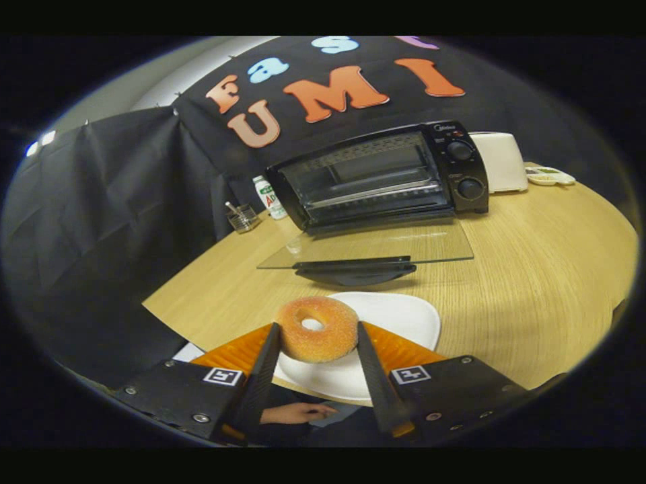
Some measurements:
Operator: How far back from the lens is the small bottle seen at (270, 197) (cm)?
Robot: Around 61 cm.
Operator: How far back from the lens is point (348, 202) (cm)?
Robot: Around 44 cm.
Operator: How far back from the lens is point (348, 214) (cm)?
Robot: Around 47 cm.
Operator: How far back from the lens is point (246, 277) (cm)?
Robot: Around 32 cm.
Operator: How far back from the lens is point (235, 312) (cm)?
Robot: Around 23 cm.
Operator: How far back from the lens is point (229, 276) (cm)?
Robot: Around 33 cm.
